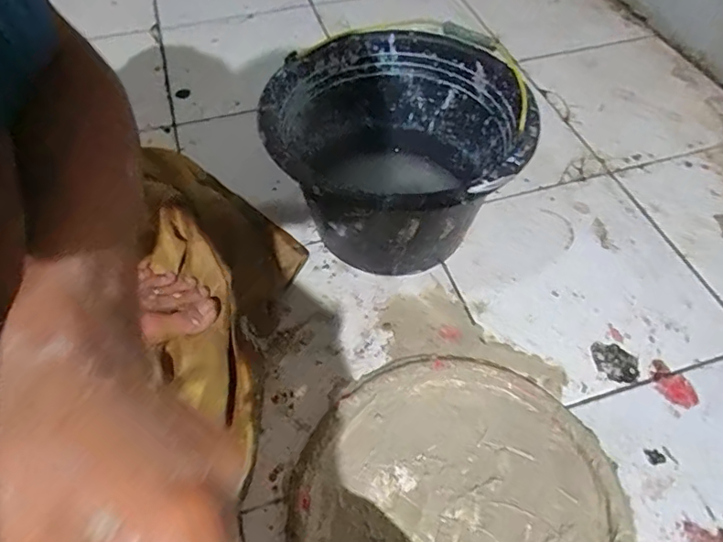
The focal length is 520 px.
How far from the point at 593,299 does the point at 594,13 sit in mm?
801

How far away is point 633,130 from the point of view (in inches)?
33.34

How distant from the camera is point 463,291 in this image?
651mm

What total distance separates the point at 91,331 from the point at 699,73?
42.98 inches

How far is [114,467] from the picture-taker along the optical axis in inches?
7.54

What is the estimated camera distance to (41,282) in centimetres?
22.7

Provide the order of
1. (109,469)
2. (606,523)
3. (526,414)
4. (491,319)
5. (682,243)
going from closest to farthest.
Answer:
(109,469) → (606,523) → (526,414) → (491,319) → (682,243)

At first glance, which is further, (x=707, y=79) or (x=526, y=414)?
(x=707, y=79)

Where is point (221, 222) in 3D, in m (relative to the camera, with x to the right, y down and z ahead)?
(-0.182, -0.062, 0.677)

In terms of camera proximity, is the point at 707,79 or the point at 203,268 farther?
the point at 707,79

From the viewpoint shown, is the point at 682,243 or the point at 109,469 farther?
the point at 682,243

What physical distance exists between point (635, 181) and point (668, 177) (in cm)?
5.1

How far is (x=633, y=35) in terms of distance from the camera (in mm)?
1016

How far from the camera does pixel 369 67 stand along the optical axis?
68.9cm

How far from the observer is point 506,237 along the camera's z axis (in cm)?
70.5

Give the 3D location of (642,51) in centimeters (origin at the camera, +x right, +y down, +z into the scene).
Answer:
(53.6, -41.7, 99.4)

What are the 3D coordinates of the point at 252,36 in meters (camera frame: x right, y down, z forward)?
(-0.216, -0.463, 1.030)

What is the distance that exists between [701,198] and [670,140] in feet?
0.412

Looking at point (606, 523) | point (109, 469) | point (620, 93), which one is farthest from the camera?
point (620, 93)

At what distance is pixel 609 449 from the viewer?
53.6cm

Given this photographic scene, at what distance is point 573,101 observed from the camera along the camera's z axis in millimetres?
918

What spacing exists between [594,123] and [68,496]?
88.9 centimetres

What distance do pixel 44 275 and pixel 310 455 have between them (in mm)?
348
